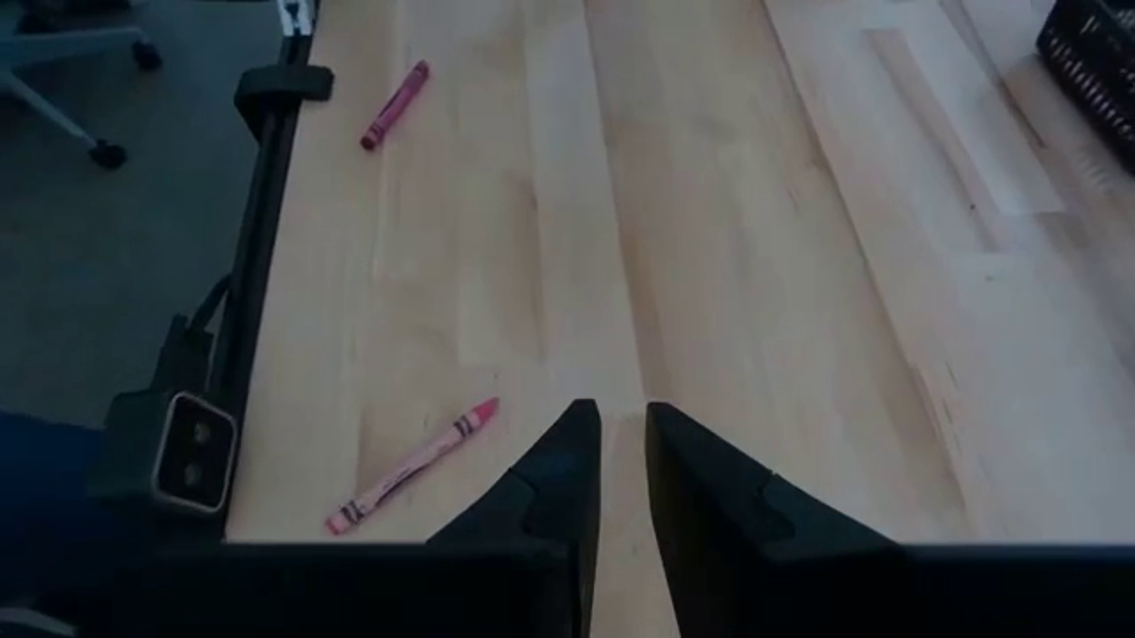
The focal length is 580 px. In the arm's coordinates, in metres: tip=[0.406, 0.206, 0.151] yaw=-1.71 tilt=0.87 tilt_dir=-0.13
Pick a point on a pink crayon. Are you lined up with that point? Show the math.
Pink crayon: at (360, 505)
Spot straight below the gripper: (598, 550)
Error right in the picture: about -0.106 m
Error up in the picture: about 0.017 m
Picture right, in the arm's axes = (cos(yaw), sin(yaw)) = (cos(-1.71), sin(-1.71)) = (-0.139, -0.990)
Picture up, in the arm's axes = (-sin(yaw), cos(yaw)) = (0.990, -0.139)
Move = error right * picture right + error up * picture up = -0.106 * (-0.139, -0.990) + 0.017 * (0.990, -0.139) = (0.032, 0.103) m
New position = tip + move = (0.406, 0.206) + (0.032, 0.103) = (0.438, 0.309) m
Distance to move = sqrt(0.032^2 + 0.103^2) = 0.108 m
Lined up (within 0.02 m)? 0.108 >= 0.02, so no
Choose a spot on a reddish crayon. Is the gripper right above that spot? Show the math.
Reddish crayon: at (419, 73)
Spot straight below the gripper: (598, 550)
Error right in the picture: about -0.116 m
Error up in the picture: about 0.298 m
Picture right, in the arm's axes = (cos(yaw), sin(yaw)) = (cos(-1.71), sin(-1.71)) = (-0.139, -0.990)
Picture up, in the arm's axes = (-sin(yaw), cos(yaw)) = (0.990, -0.139)
Move = error right * picture right + error up * picture up = -0.116 * (-0.139, -0.990) + 0.298 * (0.990, -0.139) = (0.311, 0.073) m
New position = tip + move = (0.406, 0.206) + (0.311, 0.073) = (0.717, 0.279) m
Distance to move = sqrt(0.311^2 + 0.073^2) = 0.319 m
Lined up (within 0.02 m)? 0.319 >= 0.02, so no
